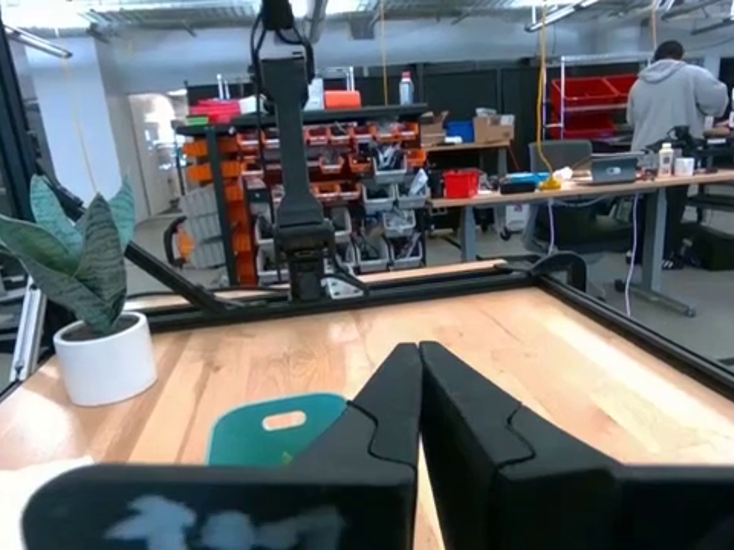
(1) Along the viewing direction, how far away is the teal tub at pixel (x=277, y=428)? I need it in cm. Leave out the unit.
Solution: 40.9
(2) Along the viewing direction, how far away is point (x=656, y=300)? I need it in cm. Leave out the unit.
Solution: 313.3
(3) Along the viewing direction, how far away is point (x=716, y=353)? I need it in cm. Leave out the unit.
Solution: 243.8
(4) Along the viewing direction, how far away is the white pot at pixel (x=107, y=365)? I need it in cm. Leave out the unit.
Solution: 53.6
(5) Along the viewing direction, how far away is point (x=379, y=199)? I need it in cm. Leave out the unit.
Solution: 245.0
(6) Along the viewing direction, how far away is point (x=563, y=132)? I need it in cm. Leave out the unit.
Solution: 481.8
